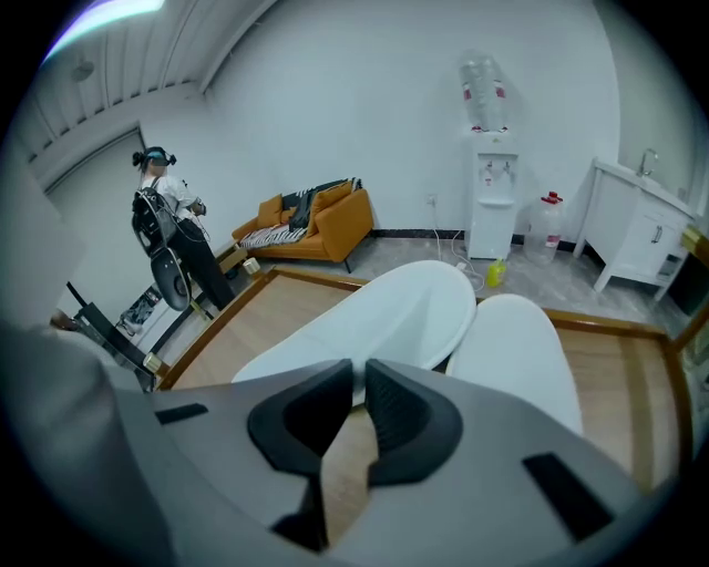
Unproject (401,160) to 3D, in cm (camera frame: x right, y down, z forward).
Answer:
(33.4, -94.6, 113.3)

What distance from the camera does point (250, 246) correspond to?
1787mm

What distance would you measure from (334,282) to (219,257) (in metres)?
1.93

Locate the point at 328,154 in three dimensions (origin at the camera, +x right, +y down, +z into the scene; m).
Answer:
(-0.290, -1.181, 1.345)

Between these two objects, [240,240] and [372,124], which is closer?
[372,124]

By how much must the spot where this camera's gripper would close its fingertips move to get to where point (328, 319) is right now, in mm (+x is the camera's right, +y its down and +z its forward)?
(-22, -15, 48)

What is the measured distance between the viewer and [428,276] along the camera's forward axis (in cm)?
15.2

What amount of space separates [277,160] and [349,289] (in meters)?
2.17

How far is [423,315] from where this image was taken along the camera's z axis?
139 mm

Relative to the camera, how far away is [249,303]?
242mm

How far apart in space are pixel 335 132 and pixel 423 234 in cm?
122.9

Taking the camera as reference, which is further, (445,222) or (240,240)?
(240,240)

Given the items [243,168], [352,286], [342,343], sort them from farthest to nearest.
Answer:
[243,168]
[352,286]
[342,343]

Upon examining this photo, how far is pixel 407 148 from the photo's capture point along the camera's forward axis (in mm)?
1053

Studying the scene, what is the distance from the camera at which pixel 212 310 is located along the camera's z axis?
1.57 metres

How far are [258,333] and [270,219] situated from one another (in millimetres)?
2155

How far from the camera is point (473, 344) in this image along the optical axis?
0.12 metres

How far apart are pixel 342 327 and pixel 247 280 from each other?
7.112ft

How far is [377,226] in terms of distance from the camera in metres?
1.69

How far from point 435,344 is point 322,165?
1.83 m

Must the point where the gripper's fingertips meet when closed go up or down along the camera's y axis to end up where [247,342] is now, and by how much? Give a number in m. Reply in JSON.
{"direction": "down", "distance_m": 0.028}

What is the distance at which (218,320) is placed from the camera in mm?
208

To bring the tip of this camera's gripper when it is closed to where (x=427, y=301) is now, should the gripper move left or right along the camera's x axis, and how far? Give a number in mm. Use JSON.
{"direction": "right", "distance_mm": 68}

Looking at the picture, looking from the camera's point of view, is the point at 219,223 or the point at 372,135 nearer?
the point at 372,135

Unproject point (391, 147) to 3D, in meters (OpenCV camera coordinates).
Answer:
(0.254, -1.036, 1.098)

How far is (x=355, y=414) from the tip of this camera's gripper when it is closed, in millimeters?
62

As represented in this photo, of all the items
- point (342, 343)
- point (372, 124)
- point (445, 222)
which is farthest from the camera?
point (445, 222)
